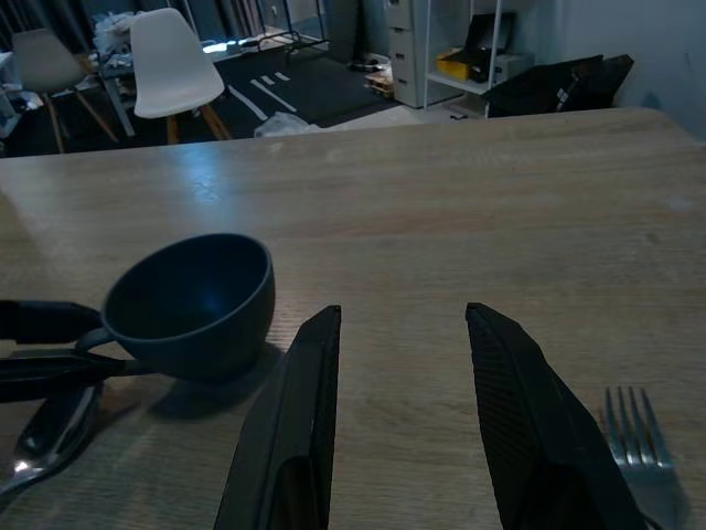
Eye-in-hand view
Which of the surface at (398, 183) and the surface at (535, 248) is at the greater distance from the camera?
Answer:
the surface at (398, 183)
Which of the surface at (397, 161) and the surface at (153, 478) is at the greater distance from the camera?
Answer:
the surface at (397, 161)
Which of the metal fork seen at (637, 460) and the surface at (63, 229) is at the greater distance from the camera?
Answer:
the surface at (63, 229)
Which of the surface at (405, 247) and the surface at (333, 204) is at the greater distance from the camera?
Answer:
the surface at (333, 204)
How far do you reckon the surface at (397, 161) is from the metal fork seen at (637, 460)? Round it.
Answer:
36 centimeters
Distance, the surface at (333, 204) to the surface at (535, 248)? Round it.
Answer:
19 centimeters
